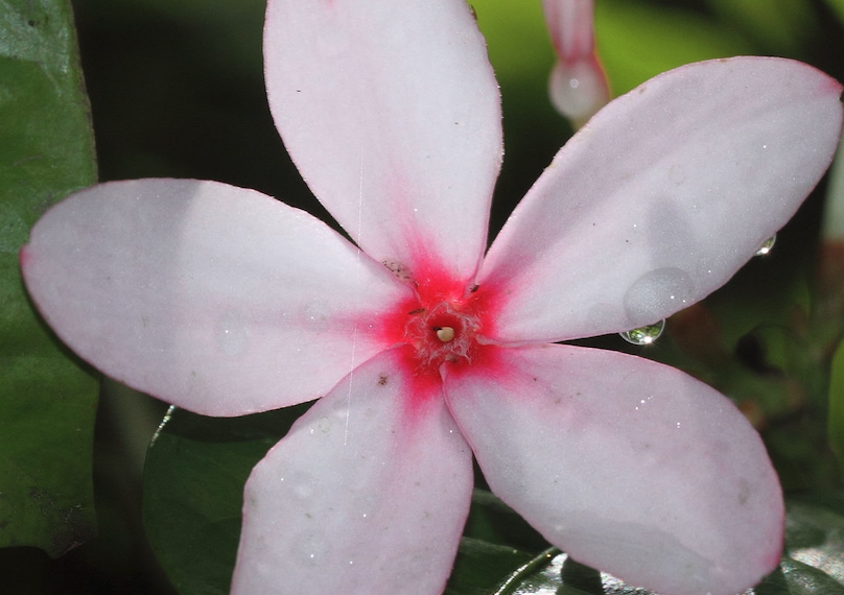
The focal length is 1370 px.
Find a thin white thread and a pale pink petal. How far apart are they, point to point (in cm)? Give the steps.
Thin white thread: pixel (357, 275), depth ≈ 6.4 cm
Pale pink petal: pixel (206, 292), depth ≈ 6.1 cm
Difference across the image ≈ 0.7 cm
Depth difference = 6.4 − 6.1 = 0.3 cm
Distance = √(difference across the image² + depth difference²) = √(0.7² + 0.3²) = 0.8 cm
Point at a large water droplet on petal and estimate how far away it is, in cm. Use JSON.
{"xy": [658, 294], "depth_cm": 6.2}
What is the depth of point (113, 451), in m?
0.083
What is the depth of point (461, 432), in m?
0.064
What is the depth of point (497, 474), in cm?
6.2
